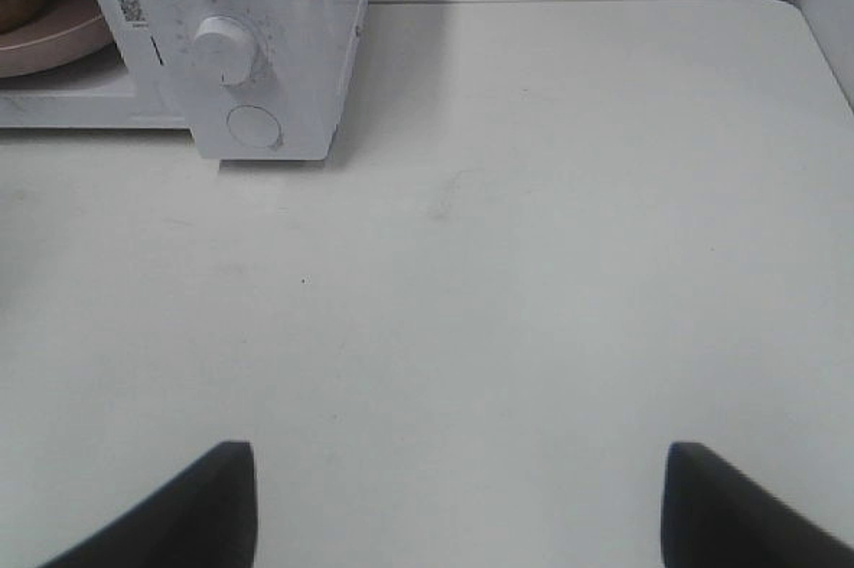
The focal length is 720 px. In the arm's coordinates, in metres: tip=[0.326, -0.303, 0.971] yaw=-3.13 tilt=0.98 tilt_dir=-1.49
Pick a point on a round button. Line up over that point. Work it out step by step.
Round button: pixel (225, 49)
Going straight down, the gripper lands: below the picture
Offset right in the picture ≈ -0.149 m
Offset up in the picture ≈ 0.332 m
Picture right, in the arm's axes = (cos(yaw), sin(yaw)) = (cos(-3.13), sin(-3.13)) = (-1.000, -0.012)
Picture up, in the arm's axes = (-sin(yaw), cos(yaw)) = (0.012, -1.000)
Move = offset right × picture right + offset up × picture up = -0.149 × (-1.000, -0.012) + 0.332 × (0.012, -1.000) = (0.153, -0.330) m
Target = tip + move = (0.326, -0.303) + (0.153, -0.330) = (0.479, -0.633) m
Distance to move = √(0.153² + (-0.330)²) = 0.364 m
Lined up to begin with (within 0.02 m)? 0.364 ≥ 0.02, so no
